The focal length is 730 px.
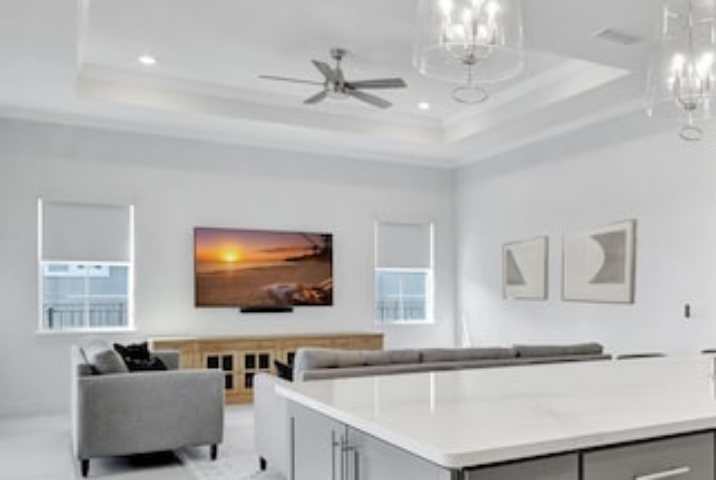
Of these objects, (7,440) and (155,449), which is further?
(7,440)

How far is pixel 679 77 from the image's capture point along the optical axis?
9.91 ft

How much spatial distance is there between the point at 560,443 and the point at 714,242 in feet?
15.2

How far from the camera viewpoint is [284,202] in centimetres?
877

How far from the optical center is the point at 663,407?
1.88m

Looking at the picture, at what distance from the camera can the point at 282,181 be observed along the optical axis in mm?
8768

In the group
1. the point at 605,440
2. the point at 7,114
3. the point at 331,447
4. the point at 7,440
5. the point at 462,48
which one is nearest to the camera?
the point at 605,440

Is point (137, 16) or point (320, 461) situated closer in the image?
point (320, 461)

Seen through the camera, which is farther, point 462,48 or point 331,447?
point 462,48

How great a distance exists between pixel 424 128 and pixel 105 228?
355 centimetres

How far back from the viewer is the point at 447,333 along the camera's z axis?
9397mm

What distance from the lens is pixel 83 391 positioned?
202 inches

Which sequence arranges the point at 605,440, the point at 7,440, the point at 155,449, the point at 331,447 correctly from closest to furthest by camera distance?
the point at 605,440
the point at 331,447
the point at 155,449
the point at 7,440

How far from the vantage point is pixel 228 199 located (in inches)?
336

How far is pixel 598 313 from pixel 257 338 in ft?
11.8

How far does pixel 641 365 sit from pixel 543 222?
5.00m

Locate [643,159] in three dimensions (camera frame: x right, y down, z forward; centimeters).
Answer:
(262, -75, 635)

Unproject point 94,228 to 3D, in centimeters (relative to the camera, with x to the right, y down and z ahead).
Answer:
(-259, -9, 806)

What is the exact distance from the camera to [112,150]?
26.7ft

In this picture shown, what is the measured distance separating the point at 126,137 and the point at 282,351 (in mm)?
2738

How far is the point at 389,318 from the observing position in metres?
9.23

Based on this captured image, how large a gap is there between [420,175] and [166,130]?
10.0 feet

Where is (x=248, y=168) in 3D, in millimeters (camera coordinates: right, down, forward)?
(-1164, -792, 8620)
